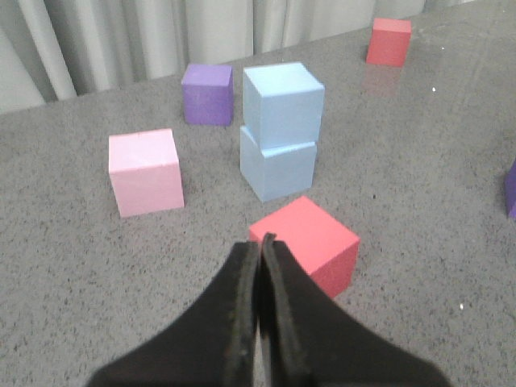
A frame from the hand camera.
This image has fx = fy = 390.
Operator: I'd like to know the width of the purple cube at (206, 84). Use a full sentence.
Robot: To fit around the purple cube at (206, 84), the fingers should spread 2.5 in.
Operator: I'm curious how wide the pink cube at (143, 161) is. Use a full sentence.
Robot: A gripper closing on the pink cube at (143, 161) needs an opening of about 2.4 in.
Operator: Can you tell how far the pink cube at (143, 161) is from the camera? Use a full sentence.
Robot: Seen from the camera, the pink cube at (143, 161) lies at a depth of 14.5 in.
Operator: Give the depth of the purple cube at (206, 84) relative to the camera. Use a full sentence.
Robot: The purple cube at (206, 84) lies at roughly 19.4 in from the camera.
